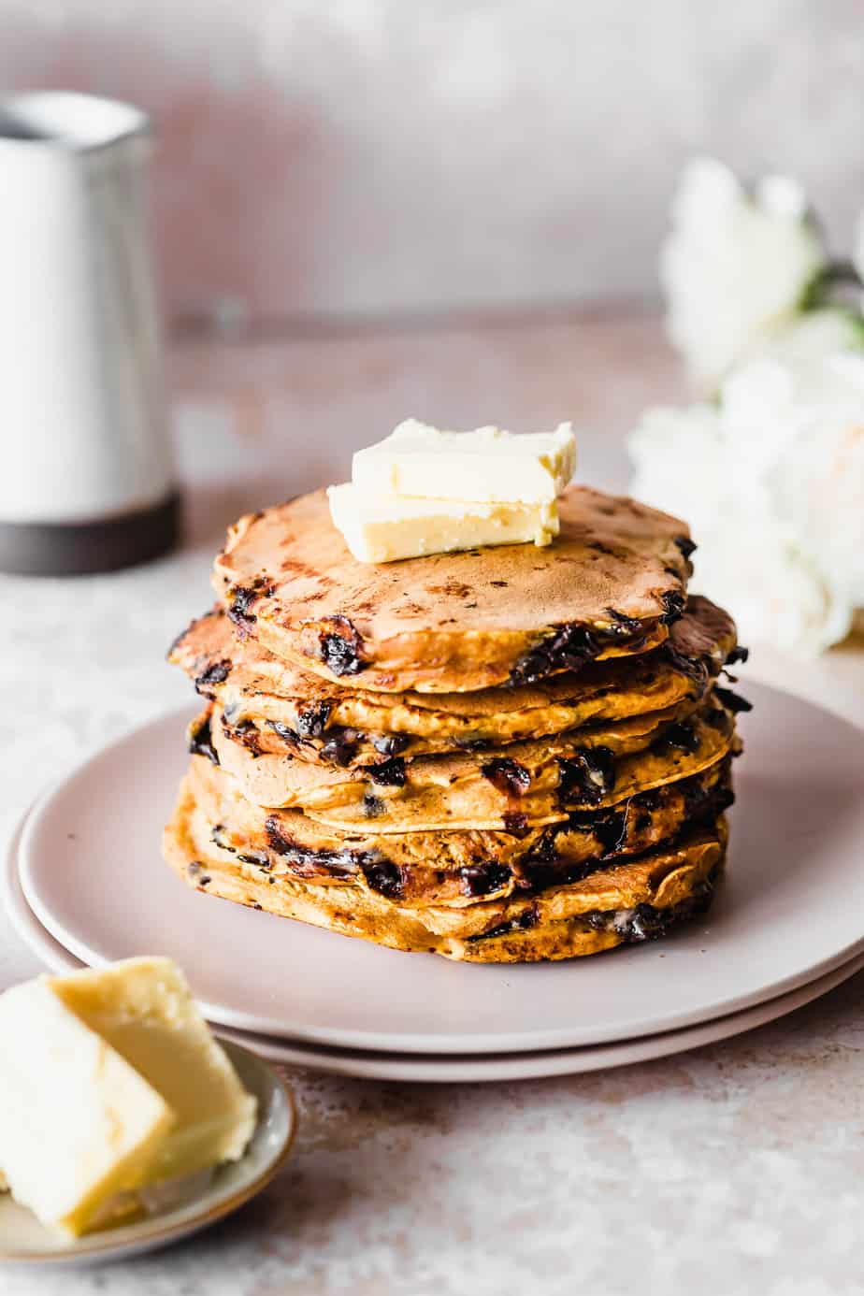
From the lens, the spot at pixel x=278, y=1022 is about fifty centimetres away.
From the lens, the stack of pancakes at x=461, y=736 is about fifty-two centimetres away.
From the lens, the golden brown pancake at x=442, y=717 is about fifty-two centimetres away.
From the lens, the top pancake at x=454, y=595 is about fifty-three centimetres away.
